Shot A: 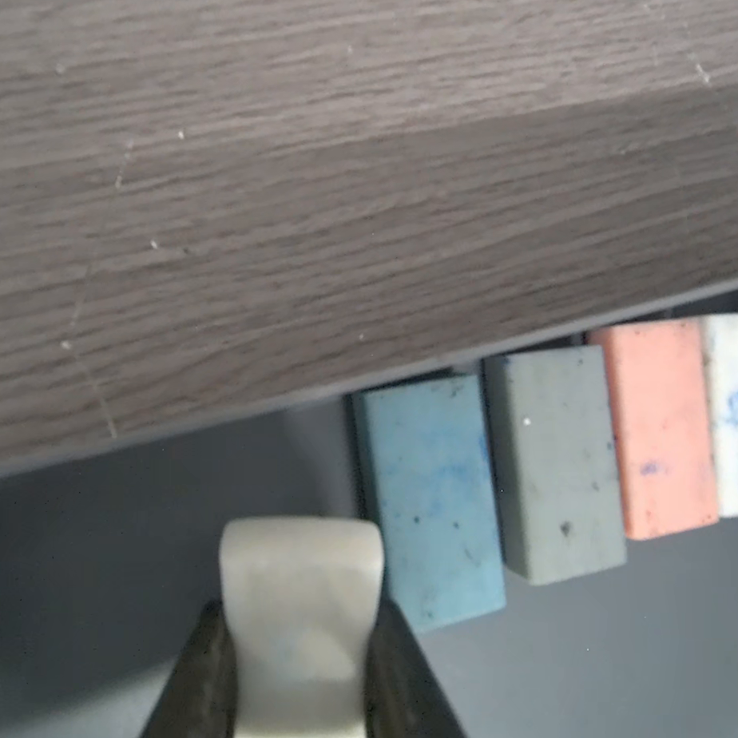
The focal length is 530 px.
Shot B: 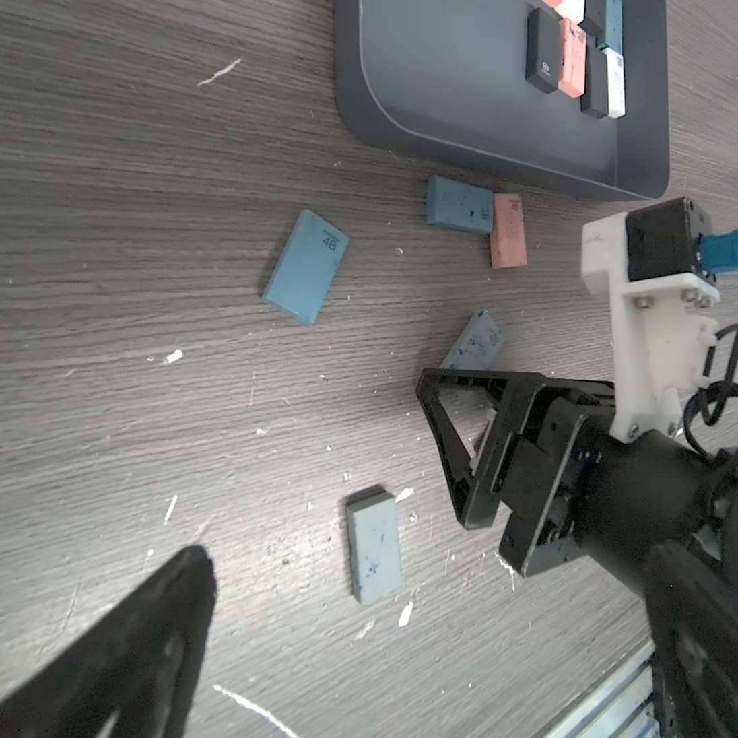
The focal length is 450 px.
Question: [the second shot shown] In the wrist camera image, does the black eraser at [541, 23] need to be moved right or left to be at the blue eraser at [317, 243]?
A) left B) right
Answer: A) left

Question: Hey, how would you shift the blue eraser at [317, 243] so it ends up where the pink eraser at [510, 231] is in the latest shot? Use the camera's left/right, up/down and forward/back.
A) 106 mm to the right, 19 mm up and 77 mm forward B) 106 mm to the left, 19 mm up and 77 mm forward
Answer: A) 106 mm to the right, 19 mm up and 77 mm forward

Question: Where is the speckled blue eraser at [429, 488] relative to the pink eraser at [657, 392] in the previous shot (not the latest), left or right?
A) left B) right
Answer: A) left

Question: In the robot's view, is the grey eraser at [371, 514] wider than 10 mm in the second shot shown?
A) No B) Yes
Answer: B) Yes

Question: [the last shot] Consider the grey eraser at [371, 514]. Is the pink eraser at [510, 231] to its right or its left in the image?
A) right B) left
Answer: A) right

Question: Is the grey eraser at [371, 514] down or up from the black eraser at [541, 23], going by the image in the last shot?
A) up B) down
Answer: B) down

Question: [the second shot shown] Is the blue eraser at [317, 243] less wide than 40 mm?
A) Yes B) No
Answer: A) Yes

